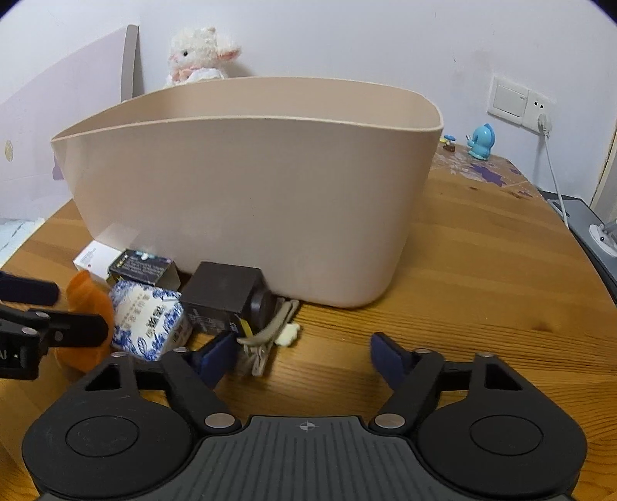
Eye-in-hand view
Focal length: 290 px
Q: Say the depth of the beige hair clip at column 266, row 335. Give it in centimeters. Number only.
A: 15.4
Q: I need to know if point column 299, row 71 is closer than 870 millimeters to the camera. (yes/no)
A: yes
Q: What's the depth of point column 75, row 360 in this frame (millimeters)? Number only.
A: 121
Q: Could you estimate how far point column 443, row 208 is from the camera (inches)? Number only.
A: 11.4
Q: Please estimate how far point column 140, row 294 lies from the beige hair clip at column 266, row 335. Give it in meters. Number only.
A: 0.085
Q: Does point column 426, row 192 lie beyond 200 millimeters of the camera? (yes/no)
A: yes
